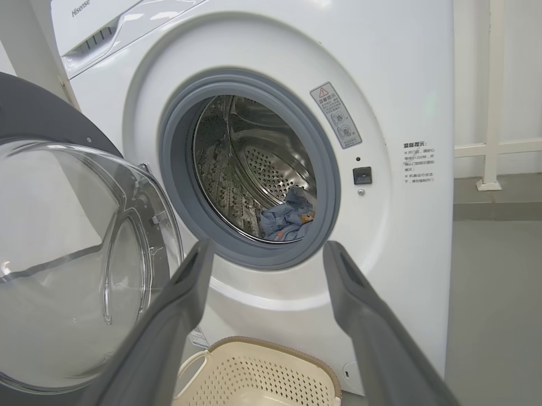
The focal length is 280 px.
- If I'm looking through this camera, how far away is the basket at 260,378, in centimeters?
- Looks like 52.2 centimeters.
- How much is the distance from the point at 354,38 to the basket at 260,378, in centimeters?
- About 56.4 centimeters.
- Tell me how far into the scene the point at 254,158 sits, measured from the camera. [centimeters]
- Roughly 75.6 centimeters from the viewpoint.
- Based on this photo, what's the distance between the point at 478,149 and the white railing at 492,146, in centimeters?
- Straight line: 3.7 centimeters.
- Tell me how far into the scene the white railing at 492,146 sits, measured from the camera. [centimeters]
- The camera is 85.4 centimeters from the white railing at 492,146.
